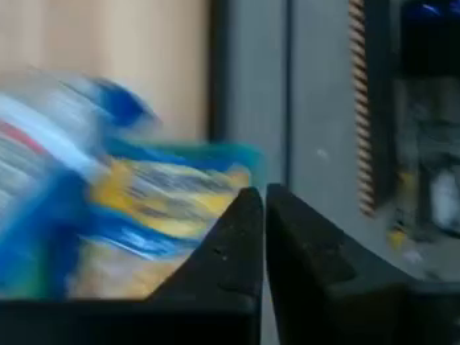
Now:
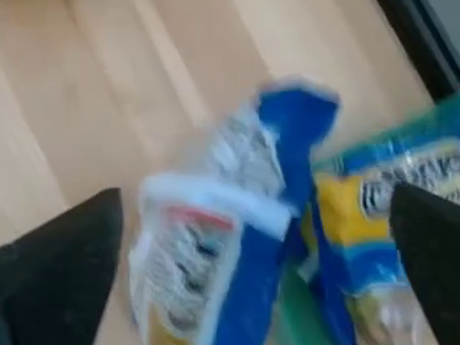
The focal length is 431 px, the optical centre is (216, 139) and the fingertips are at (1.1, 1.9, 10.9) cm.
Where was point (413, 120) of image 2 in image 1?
[179, 146]
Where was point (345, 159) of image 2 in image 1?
[122, 148]
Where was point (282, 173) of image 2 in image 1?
[98, 139]
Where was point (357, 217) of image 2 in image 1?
[119, 189]
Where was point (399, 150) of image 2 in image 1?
[162, 160]
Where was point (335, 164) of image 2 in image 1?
[112, 147]
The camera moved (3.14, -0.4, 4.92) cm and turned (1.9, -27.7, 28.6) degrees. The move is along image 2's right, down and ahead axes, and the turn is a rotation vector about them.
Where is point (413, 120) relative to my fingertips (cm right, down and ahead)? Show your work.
Same point in image 1: (179, 146)
Lens distortion: too large to triangulate
Estimated depth ≈ 27.4 cm
Right of the camera = (x - centre x) · depth / focal length = (413 - 216) · 27.4 / 431 = 12.5 cm
Down from the camera = (y - centre y) · depth / focal length = (120 - 139) · 27.4 / 431 = -1.2 cm
Offset = (right, down, depth) - fingertips = (12.5, -1.2, 27.4) - (1.1, 1.9, 10.9) = (11.4, -3.1, 16.5) cm
Would closing now pinch that exact spot? no
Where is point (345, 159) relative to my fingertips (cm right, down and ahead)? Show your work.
Same point in image 1: (122, 148)
Lens distortion: small
With the camera's turn undone = (122, 148) rotated by (-1.9, 27.7, -28.6) degrees = (346, 154)
Shift in y = 154 - 159 = -5 px, too small to triangulate
Estimated depth ≈ 20.7 cm
Right of the camera = (x - centre x) · depth / focal length = (345 - 216) · 20.7 / 431 = 6.2 cm
Down from the camera = (y - centre y) · depth / focal length = (159 - 139) · 20.7 / 431 = 1.0 cm
Offset = (right, down, depth) - fingertips = (6.2, 1.0, 20.7) - (1.1, 1.9, 10.9) = (5.1, -0.9, 9.8) cm
Would closing now pinch that exact spot? no
